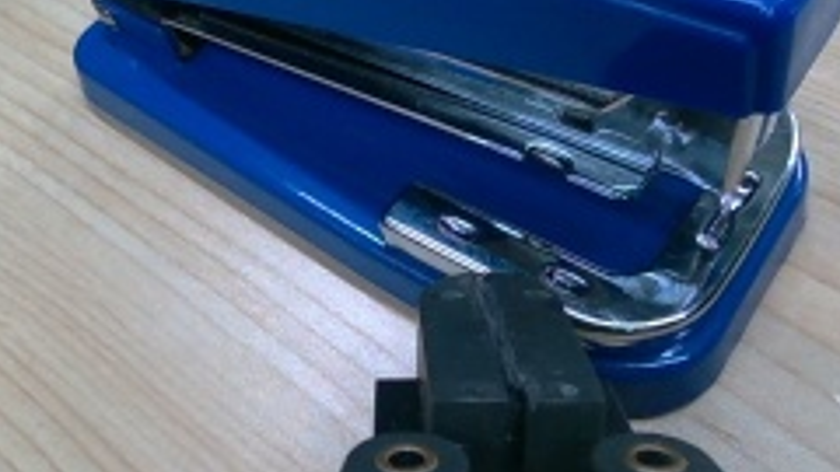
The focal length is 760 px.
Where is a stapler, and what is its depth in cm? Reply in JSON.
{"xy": [488, 155], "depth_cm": 12.1}
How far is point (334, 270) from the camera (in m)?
0.128
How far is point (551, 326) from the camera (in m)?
0.082
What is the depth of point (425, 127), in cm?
12.6
